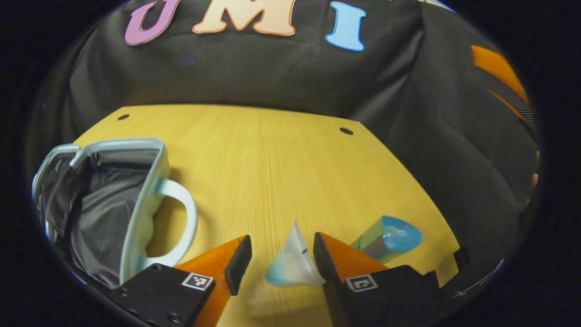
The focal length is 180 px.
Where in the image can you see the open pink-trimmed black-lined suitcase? Not in the image
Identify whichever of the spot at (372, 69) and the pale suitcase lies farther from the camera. spot at (372, 69)
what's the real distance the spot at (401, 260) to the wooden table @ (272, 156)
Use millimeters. 344
